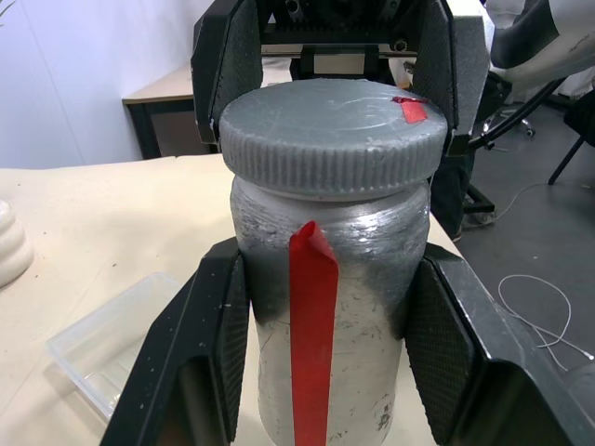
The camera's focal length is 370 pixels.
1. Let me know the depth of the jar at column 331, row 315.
Roughly 7.5 cm.
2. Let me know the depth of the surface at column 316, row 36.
Roughly 13.7 cm.
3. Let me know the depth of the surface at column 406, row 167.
Roughly 6.4 cm.
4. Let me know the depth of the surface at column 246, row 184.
Roughly 7.5 cm.
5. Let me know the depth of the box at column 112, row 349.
Roughly 29.6 cm.
